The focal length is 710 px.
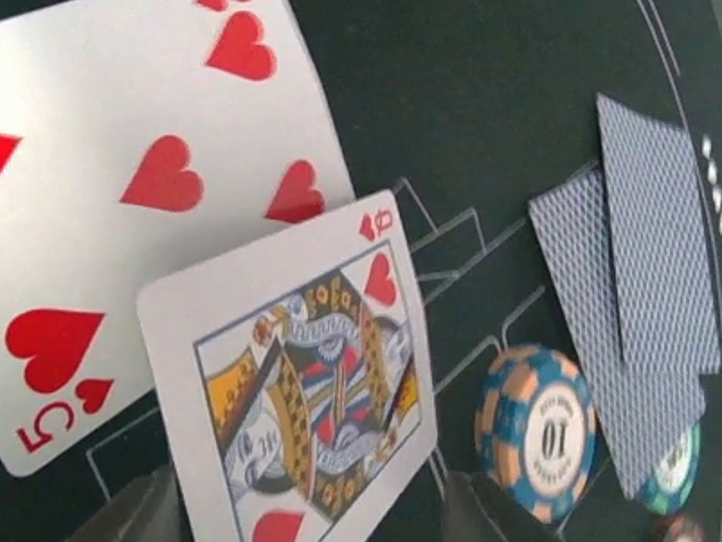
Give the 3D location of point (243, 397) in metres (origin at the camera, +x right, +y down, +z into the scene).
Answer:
(-0.018, 0.020, 0.109)

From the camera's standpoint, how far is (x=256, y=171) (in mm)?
131

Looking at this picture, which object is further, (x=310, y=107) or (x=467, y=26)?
(x=467, y=26)

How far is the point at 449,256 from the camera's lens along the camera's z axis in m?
0.174

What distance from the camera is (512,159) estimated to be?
0.193m

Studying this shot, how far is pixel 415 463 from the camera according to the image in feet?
0.522

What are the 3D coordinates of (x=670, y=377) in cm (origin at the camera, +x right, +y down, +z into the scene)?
(9.5, 3.3, 22.6)

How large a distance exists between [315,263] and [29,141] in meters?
0.054

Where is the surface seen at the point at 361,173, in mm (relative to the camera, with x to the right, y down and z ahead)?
(0, -21, 153)

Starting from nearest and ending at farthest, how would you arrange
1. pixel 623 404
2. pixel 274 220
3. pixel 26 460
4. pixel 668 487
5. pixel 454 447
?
1. pixel 26 460
2. pixel 274 220
3. pixel 454 447
4. pixel 623 404
5. pixel 668 487

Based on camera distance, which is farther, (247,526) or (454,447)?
(454,447)

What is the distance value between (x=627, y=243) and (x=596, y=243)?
1.2 centimetres

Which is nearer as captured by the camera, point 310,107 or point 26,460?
point 26,460

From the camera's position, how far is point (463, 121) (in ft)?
0.585

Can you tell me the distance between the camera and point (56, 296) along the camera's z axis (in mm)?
104

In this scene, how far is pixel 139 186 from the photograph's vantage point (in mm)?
114

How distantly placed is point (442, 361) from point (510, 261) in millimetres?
37

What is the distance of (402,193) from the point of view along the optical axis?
0.162 m

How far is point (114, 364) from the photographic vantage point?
0.111 meters

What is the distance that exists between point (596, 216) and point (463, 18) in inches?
3.01

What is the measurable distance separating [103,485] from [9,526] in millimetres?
15

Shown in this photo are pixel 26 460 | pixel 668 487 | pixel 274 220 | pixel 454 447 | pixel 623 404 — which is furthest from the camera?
pixel 668 487

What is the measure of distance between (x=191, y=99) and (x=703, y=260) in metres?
0.201
